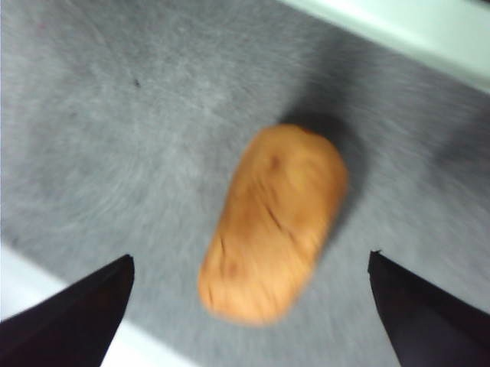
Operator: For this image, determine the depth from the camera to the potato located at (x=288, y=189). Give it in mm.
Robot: 133 mm
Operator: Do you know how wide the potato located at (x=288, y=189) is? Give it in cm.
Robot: 4.3 cm
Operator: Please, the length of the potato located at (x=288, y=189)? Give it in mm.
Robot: 88 mm
